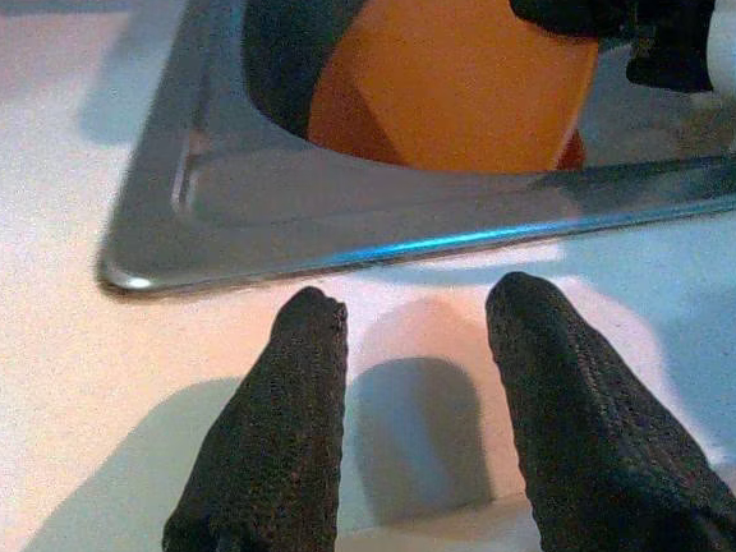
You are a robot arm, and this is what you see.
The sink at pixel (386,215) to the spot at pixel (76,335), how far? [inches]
3.6 in
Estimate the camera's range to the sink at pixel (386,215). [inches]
6.2 in
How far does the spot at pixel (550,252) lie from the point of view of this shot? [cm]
14.6 cm
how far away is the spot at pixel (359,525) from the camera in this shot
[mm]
103 mm
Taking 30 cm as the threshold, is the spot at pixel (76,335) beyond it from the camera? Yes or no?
no
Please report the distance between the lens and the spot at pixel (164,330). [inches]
5.3 in
